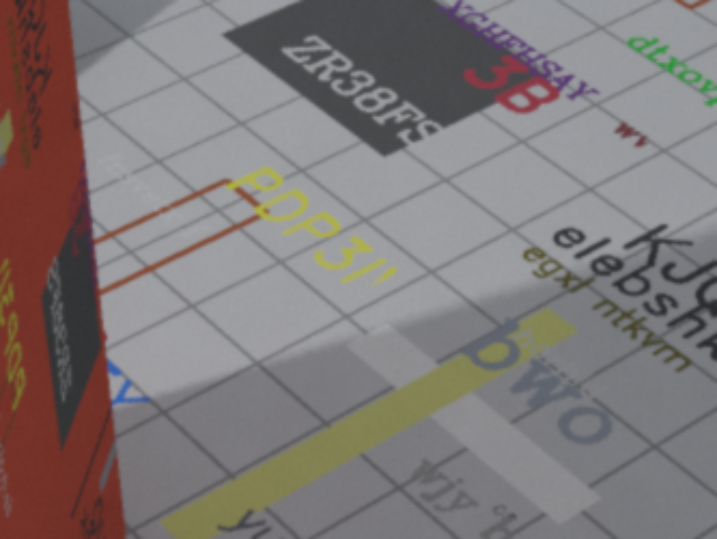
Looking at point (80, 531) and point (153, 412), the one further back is point (153, 412).
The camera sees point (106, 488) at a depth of 435 mm.
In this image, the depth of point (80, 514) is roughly 417 mm.
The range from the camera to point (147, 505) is 462 mm.
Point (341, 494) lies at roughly 464 mm from the camera.
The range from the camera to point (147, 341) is 500 mm.
